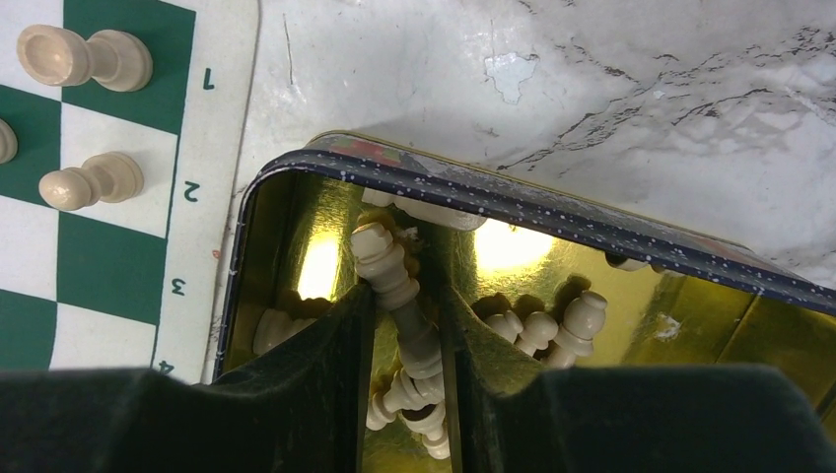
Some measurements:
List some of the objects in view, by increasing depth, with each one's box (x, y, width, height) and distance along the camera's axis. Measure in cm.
green white chessboard: [0, 0, 258, 382], 15.4 cm
metal tin box: [216, 132, 620, 339], 15.6 cm

